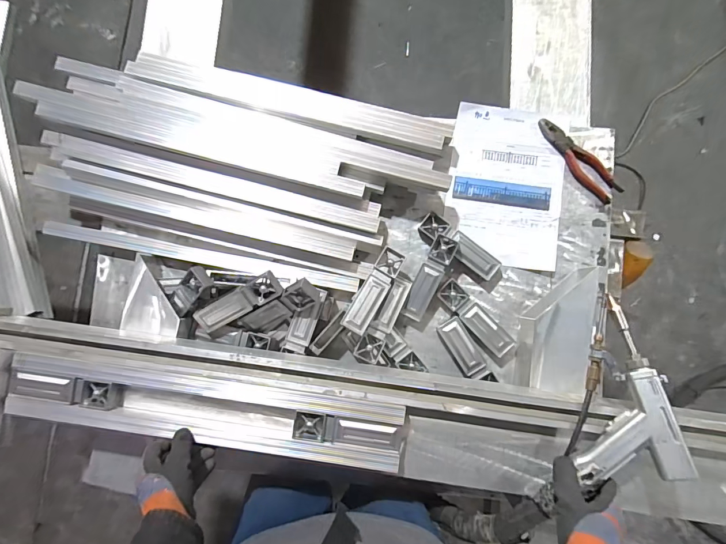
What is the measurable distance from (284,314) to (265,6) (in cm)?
119.8

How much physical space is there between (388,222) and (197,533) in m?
0.530

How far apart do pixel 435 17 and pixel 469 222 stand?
1017 mm

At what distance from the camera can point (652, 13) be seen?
53.36 inches

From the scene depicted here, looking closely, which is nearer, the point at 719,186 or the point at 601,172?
the point at 601,172

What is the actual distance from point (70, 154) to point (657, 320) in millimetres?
1631

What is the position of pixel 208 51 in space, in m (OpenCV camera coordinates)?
(-0.294, -0.421, 0.732)

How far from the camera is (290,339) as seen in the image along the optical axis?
649 millimetres

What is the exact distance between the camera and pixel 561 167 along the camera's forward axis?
2.256 ft

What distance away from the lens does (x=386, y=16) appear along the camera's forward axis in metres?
1.335

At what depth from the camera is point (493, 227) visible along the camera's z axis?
27.23 inches

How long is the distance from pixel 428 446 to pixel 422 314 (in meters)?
0.210

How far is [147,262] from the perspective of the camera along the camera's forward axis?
67.5 cm

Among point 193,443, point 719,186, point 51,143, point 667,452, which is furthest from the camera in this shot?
point 719,186

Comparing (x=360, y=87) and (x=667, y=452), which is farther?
(x=360, y=87)

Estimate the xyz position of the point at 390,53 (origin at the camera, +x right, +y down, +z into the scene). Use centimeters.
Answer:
(9.6, -75.4, 132.3)

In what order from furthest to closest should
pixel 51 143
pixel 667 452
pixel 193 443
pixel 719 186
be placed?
1. pixel 719 186
2. pixel 51 143
3. pixel 193 443
4. pixel 667 452

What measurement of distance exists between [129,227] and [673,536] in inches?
69.50

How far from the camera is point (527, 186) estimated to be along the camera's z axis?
70.1 cm

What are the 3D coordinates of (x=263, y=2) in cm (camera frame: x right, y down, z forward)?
(-34.1, -92.2, 131.0)

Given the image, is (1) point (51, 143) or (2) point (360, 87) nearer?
(1) point (51, 143)

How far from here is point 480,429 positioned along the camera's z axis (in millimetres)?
569

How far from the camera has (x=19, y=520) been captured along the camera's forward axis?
4.285 ft
